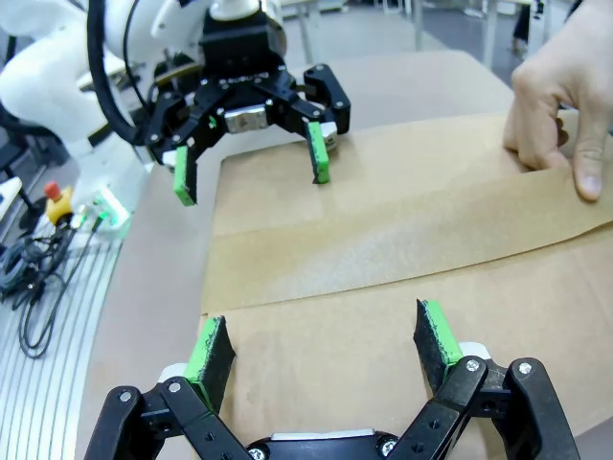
Prompt: How far away from the viewer does the surface at (272, 42) sit?
Options: 9 inches | 17 inches
Response: 9 inches

Prompt: Is it the case that the surface at (247, 348) is closer to the camera than the surface at (147, 387)?
Options: Yes | No
Response: Yes

Prompt: From where the camera stands, is the surface at (401, 220) or the surface at (197, 434) closer?
Options: the surface at (401, 220) | the surface at (197, 434)
Response: the surface at (197, 434)

